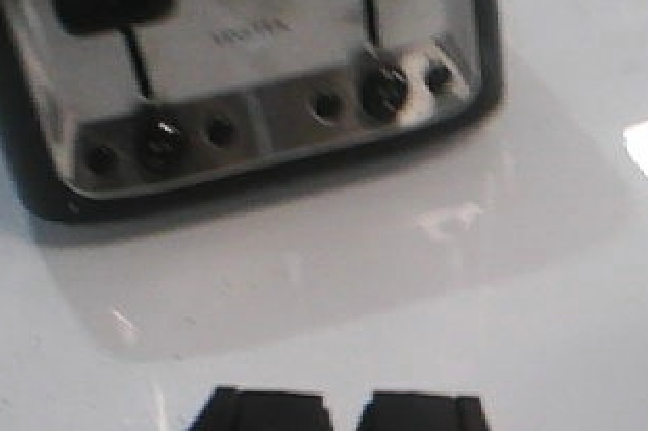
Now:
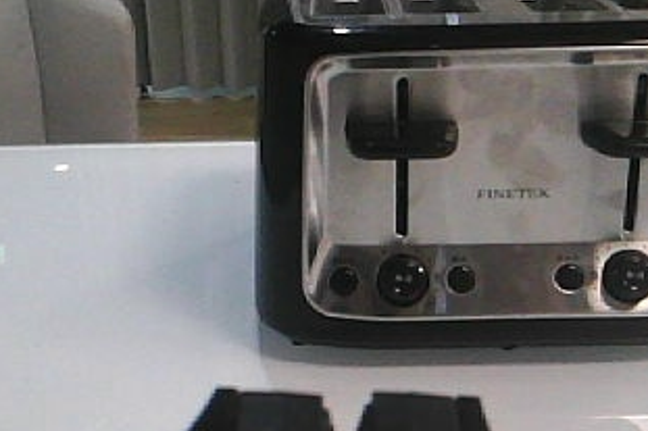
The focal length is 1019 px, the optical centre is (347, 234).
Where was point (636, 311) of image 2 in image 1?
[398, 128]
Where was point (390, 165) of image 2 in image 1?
[112, 32]
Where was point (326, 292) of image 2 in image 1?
[84, 174]
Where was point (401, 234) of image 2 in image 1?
[146, 97]
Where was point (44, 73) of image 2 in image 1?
out of view
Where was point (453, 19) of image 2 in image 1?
out of view
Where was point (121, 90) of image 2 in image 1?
out of view
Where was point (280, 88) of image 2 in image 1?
out of view
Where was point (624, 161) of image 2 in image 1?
out of view
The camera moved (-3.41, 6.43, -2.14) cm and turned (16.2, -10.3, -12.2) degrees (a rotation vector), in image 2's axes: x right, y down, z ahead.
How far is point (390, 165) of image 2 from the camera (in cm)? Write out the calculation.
Same point in image 1: (112, 32)
Lens distortion: small
Corrected for the turn = (112, 32) rotated by (-16.2, 10.3, 12.2) degrees = (317, 299)
Shift in y = 299 - 165 = 134 px
Pixels from centre = 299 - 234 = 65 px
Depth = (focal length * move down - pixels from centre * move ahead) / shift = (1019 * 6.43 - 65 * (-2.14)) / 134 = (6552.17 - (-139.1)) / 134 = 6691.27 / 134 = 49.9 cm
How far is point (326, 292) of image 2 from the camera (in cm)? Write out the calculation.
Same point in image 1: (84, 174)
Lens distortion: small
Corrected for the turn = (84, 174) rotated by (-16.2, 10.3, 12.2) degrees = (257, 427)
Shift in y = 427 - 292 = 135 px
Pixels from centre = 427 - 234 = 193 px
Depth = (focal length * move down - pixels from centre * move ahead) / shift = (1019 * 6.43 - 193 * (-2.14)) / 135 = (6552.17 - (-413.02)) / 135 = 6965.19 / 135 = 51.6 cm
